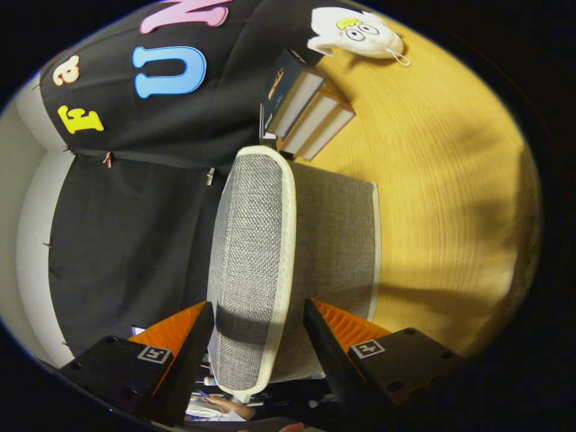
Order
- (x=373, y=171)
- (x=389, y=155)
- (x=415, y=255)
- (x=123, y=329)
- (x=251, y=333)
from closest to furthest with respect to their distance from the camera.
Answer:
(x=251, y=333), (x=415, y=255), (x=389, y=155), (x=373, y=171), (x=123, y=329)

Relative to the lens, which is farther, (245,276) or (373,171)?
(373,171)

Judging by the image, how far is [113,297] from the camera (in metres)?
0.74

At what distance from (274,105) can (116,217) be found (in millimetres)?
1205

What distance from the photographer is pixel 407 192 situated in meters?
0.19

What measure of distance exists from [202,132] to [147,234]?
721 mm

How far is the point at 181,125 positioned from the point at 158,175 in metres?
0.45

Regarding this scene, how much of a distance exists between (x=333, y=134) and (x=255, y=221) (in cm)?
28.8

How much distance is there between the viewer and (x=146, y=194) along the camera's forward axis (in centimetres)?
96.4

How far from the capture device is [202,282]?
957 mm

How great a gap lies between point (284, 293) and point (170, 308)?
1135 millimetres

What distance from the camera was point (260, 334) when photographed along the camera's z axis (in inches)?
4.23

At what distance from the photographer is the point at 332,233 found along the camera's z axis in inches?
7.08

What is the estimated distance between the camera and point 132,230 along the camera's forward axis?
896 mm

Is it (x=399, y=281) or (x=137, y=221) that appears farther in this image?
(x=137, y=221)

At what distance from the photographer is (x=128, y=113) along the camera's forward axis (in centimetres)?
58.7

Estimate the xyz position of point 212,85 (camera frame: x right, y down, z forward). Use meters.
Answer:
(-0.253, -0.571, 0.542)

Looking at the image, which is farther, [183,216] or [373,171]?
[183,216]

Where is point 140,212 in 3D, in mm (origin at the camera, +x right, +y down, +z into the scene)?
(-867, -33, 935)

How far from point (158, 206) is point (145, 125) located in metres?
0.55

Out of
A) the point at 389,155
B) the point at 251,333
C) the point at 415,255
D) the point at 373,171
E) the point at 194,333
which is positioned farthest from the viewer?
the point at 373,171

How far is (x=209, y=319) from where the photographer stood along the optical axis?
0.376ft

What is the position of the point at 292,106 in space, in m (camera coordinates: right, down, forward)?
(0.014, -0.200, 0.269)
